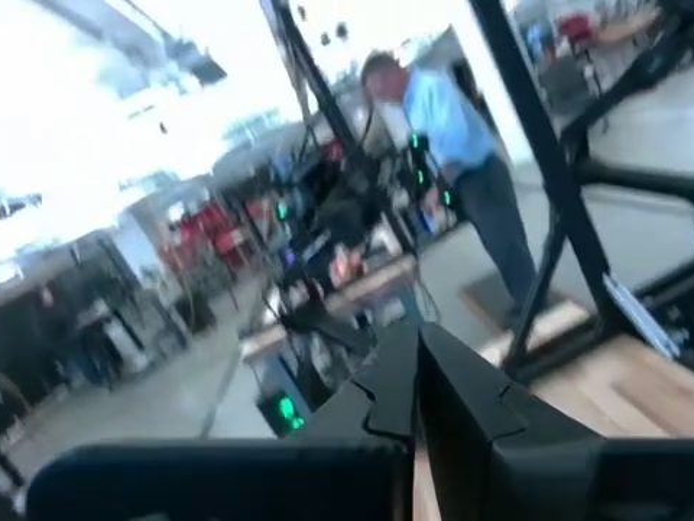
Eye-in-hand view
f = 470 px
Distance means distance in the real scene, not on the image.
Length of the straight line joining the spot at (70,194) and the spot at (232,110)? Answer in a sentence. The distance from the spot at (70,194) to the spot at (232,110) is 1.63 m.
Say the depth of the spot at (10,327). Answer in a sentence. From the viewpoint of this photo, the spot at (10,327) is 4.35 m away.
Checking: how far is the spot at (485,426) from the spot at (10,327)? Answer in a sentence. The 3D distance between the spot at (485,426) and the spot at (10,327) comes to 5.27 m.
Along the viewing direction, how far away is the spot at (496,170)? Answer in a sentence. The image puts the spot at (496,170) at a depth of 2.05 m.
